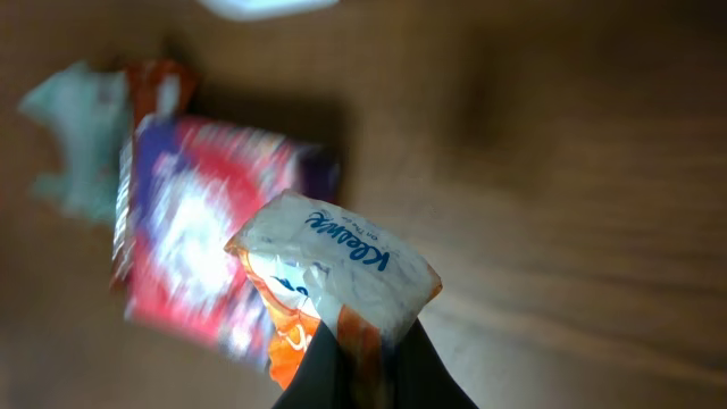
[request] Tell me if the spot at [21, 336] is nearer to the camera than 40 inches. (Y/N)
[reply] Y
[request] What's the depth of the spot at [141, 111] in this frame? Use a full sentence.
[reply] The spot at [141, 111] appears at a camera distance of 9.7 inches.
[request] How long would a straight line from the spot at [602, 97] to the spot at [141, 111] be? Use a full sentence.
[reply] The spot at [602, 97] and the spot at [141, 111] are 10.9 inches apart.
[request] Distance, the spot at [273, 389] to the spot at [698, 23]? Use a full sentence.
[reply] From the spot at [273, 389] to the spot at [698, 23] it is 13.3 inches.
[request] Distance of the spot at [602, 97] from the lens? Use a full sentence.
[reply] The estimated depth of the spot at [602, 97] from the camera is 7.3 inches.
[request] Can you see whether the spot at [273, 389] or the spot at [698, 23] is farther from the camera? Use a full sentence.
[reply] Measured from the camera, the farther of the spot at [273, 389] and the spot at [698, 23] is the spot at [273, 389].
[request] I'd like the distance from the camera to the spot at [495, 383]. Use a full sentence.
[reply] The spot at [495, 383] lies at roughly 8.7 inches from the camera.
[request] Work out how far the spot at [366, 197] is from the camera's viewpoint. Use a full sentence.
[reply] The spot at [366, 197] lies at roughly 9.3 inches from the camera.
